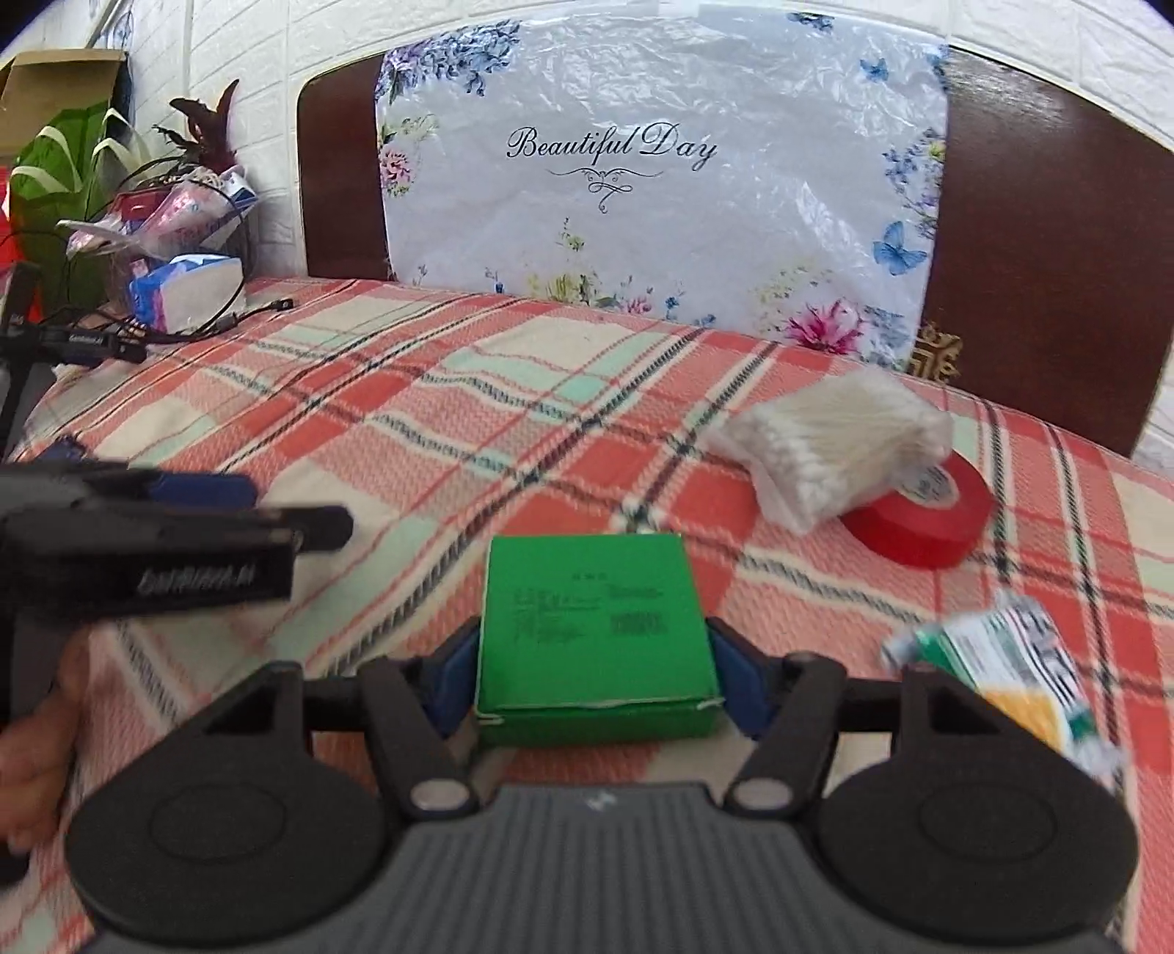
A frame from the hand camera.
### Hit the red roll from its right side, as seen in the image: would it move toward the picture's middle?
Yes

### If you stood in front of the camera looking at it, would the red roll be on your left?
Yes

